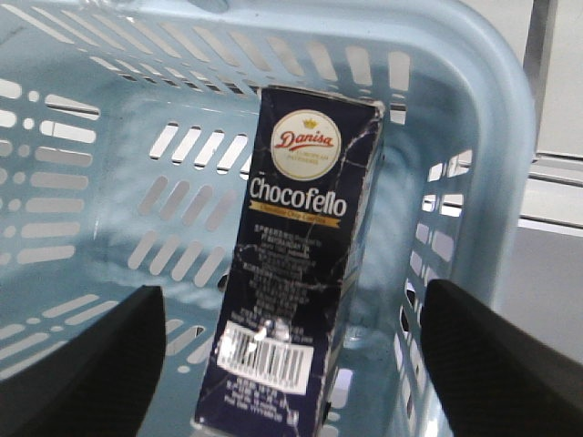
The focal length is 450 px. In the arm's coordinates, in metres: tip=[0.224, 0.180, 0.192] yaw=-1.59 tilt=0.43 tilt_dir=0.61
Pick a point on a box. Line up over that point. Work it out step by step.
Box: at (301, 238)
Spot straight below the gripper: (308, 297)
Gap right in the picture ≈ -0.002 m
Gap up in the picture ≈ 0.019 m
Picture right, in the arm's axes = (cos(yaw), sin(yaw)) = (cos(-1.59), sin(-1.59)) = (-0.019, -1.000)
Picture up, in the arm's axes = (-sin(yaw), cos(yaw)) = (1.000, -0.019)
Move = gap right × picture right + gap up × picture up = -0.002 × (-0.019, -1.000) + 0.019 × (1.000, -0.019) = (0.019, 0.002) m
Goal = tip + move = (0.224, 0.180) + (0.019, 0.002) = (0.243, 0.182) m
Length of the move = √(0.019² + 0.002²) = 0.019 m
Already lined up (within 0.02 m)? 0.019 < 0.02, so yes
